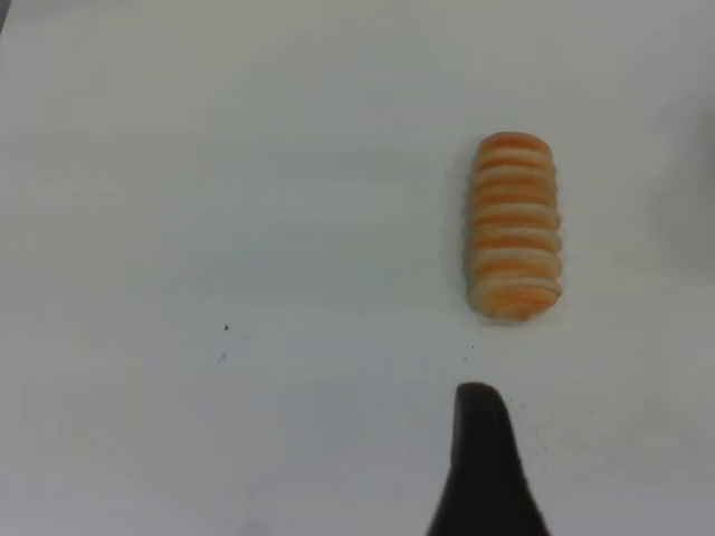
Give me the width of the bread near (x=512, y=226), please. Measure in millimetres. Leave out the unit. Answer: 62
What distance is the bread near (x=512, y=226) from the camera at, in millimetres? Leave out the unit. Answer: 473
